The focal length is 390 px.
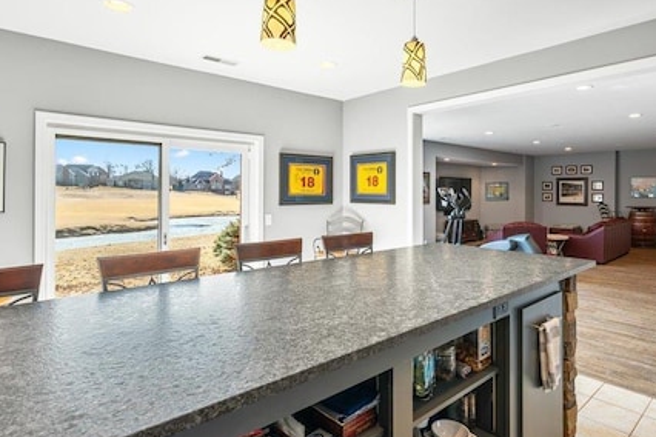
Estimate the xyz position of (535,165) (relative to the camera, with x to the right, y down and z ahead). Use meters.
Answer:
(6.17, -1.59, 10.74)

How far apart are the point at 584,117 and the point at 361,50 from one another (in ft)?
13.3

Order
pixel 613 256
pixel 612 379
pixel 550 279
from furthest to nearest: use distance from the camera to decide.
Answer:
pixel 613 256
pixel 612 379
pixel 550 279

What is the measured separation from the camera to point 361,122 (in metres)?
4.47

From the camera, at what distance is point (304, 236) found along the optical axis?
451 centimetres

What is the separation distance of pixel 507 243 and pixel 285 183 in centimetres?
245

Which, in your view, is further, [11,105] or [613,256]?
[613,256]

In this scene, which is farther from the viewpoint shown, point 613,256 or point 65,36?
point 613,256

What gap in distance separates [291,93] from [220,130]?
0.94m

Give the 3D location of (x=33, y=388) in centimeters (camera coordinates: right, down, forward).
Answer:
(-56, 32, 84)

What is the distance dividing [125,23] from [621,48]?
3.43 m

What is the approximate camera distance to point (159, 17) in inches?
103

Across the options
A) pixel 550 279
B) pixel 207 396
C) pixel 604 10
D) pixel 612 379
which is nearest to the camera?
pixel 207 396

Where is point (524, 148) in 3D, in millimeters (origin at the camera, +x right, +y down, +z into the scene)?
(4766, -1710, 8754)

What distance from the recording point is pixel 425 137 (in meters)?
7.46

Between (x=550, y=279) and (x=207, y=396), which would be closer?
(x=207, y=396)

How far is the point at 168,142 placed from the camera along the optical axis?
3.68 m

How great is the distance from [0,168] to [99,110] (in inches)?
30.1

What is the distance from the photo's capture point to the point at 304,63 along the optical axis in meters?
3.42

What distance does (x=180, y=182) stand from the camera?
3823mm

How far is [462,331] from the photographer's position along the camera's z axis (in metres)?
1.31

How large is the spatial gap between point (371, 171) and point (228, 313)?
3.24m

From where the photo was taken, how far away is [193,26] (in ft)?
9.00
